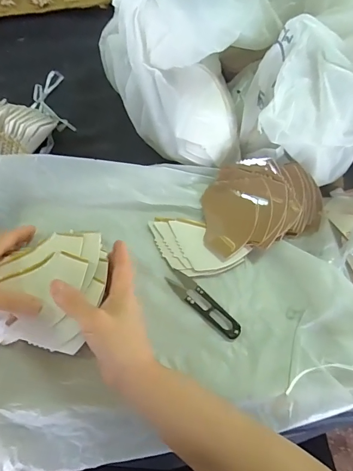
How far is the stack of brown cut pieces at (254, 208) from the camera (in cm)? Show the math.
Edge pixels: (201, 206), (323, 206)
Actual span ~ 15.1 cm
Span in the image = 323 - 201 = 122 px
Focal length ~ 370 px
Distance = focal length * actual span / span in the image = 370 * 15.1 / 122 = 45.8 cm
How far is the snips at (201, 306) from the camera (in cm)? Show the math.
Edge pixels: (171, 269), (241, 332)
Actual span ~ 10.5 cm
Span in the image = sqrt((241 - 171)**2 + (332 - 269)**2) = 94 px
Distance = focal length * actual span / span in the image = 370 * 10.5 / 94 = 41.3 cm
